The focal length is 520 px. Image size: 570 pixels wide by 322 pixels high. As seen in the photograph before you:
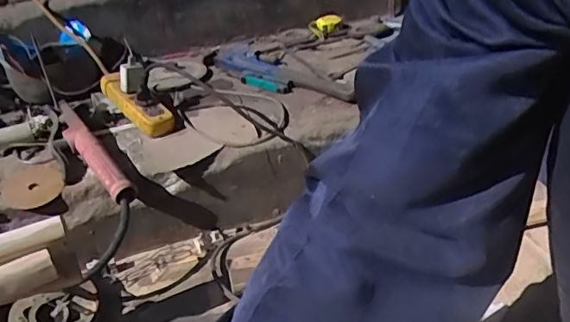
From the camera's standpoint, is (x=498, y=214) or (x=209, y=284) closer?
(x=498, y=214)

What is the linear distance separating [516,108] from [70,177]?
0.786 meters

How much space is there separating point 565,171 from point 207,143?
2.137 feet

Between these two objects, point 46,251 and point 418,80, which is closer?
point 418,80

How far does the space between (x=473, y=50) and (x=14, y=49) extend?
3.849ft

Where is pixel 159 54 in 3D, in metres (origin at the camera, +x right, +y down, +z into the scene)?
(-0.304, -0.258, 1.256)

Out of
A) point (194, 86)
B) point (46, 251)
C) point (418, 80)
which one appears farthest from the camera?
point (194, 86)

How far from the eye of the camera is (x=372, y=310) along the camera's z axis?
328mm

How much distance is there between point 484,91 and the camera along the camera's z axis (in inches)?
10.25

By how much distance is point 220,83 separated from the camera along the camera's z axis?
109.8cm

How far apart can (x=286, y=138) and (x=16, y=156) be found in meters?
0.483

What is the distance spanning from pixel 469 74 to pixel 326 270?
0.147 metres

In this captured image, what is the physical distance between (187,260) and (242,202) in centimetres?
13.4

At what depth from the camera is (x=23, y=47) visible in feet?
3.918

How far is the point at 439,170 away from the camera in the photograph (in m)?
0.278

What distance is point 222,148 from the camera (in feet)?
2.880

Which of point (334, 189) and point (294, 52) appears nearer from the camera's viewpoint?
point (334, 189)

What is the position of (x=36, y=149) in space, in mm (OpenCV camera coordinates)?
(-446, -21, 933)

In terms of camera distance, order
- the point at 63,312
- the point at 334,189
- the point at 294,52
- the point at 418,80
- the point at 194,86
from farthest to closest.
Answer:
the point at 294,52, the point at 194,86, the point at 63,312, the point at 334,189, the point at 418,80

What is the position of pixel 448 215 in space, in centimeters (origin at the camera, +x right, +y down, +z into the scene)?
(9.5, 3.2, 30.1)

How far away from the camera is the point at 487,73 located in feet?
0.840

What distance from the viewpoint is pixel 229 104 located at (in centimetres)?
102.7

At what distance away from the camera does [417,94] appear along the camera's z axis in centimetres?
27.8
